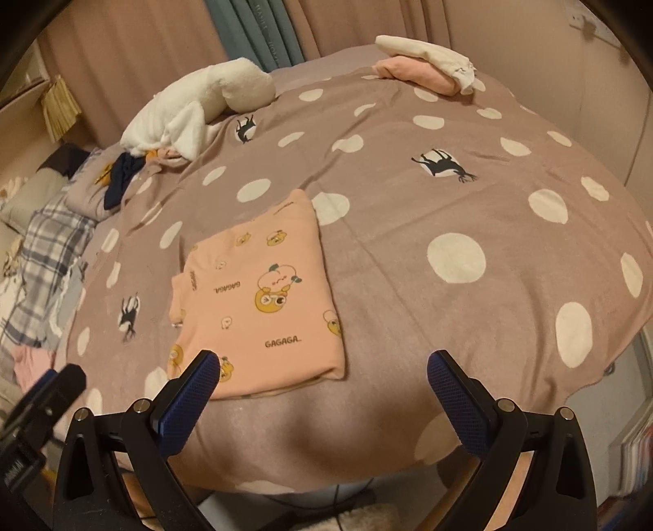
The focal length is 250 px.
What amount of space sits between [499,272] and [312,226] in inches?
8.33

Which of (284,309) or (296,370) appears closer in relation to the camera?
(296,370)

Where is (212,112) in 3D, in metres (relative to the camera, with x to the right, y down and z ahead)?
(-0.319, -0.478, 0.541)

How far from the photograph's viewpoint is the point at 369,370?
20.2 centimetres

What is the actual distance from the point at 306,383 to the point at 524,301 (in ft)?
0.730

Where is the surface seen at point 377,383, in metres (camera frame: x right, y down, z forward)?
(0.043, 0.085, 0.194)

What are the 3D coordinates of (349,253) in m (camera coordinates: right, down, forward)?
(0.027, -0.031, 0.278)

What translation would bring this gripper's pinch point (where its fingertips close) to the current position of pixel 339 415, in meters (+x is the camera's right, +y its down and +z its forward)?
(0.010, 0.073, 0.057)

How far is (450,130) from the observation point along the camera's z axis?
1.254 ft

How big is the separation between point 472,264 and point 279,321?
7.89 inches

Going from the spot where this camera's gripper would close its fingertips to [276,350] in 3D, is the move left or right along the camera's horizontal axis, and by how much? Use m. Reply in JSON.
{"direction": "left", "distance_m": 0.043}

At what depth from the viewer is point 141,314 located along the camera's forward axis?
315mm

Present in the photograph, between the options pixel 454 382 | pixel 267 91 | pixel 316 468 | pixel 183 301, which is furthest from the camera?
pixel 267 91

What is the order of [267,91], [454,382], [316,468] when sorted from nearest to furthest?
[454,382], [316,468], [267,91]

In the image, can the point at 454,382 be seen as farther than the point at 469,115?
No

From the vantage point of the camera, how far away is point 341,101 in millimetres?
518

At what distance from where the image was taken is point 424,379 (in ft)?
0.606

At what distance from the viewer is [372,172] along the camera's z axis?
0.354 meters

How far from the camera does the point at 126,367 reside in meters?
0.265

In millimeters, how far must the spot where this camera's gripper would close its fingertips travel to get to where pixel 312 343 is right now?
76

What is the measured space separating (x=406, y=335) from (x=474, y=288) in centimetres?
8.4

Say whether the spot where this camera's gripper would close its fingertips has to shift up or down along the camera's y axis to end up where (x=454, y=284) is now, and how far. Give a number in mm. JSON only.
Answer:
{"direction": "up", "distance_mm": 33}

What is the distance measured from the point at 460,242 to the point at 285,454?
274 mm

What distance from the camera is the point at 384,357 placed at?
8.08 inches

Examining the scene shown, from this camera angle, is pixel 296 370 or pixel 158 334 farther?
pixel 158 334

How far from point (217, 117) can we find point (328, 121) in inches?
14.11

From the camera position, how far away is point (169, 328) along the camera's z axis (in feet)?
0.917
